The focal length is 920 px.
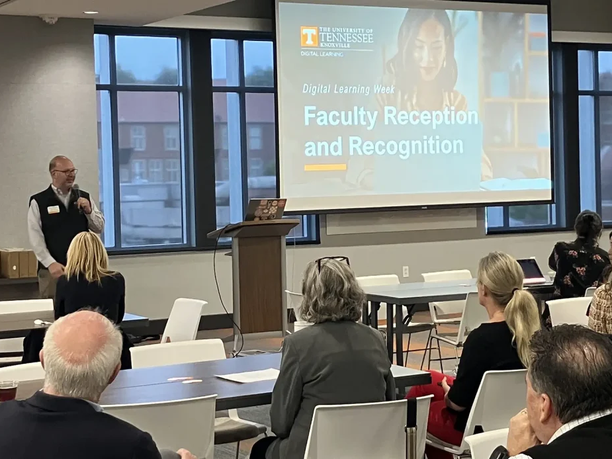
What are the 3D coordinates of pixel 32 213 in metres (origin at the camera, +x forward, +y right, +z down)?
(7.62, -2.26, -0.13)

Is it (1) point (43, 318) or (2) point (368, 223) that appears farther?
(2) point (368, 223)

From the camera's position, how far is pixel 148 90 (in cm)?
986

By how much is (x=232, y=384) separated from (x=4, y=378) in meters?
1.11

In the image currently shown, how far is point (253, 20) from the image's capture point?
10.2 meters

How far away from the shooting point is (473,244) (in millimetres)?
11298

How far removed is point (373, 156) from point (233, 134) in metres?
1.61

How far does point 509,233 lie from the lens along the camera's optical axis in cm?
1163

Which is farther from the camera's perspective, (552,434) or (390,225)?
(390,225)

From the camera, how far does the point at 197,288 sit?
9975mm

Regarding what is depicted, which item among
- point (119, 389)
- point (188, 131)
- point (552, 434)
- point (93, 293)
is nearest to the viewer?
point (552, 434)

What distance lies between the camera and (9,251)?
809cm

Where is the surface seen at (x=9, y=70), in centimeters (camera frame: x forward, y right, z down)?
(847, -273, -146)

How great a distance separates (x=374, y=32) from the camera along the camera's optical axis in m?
10.4

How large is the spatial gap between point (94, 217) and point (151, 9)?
2081mm

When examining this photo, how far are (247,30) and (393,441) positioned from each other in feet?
24.2

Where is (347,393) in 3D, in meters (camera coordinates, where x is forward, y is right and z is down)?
(3.56, 0.16, 0.64)

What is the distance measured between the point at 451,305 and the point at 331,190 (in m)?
2.71

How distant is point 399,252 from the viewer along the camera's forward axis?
10840 millimetres

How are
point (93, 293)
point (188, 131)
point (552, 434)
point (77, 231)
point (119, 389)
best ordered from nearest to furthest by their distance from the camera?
point (552, 434)
point (119, 389)
point (93, 293)
point (77, 231)
point (188, 131)

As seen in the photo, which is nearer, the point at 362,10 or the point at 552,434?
the point at 552,434

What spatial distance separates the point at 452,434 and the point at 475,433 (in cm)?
11

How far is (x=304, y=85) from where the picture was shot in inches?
393
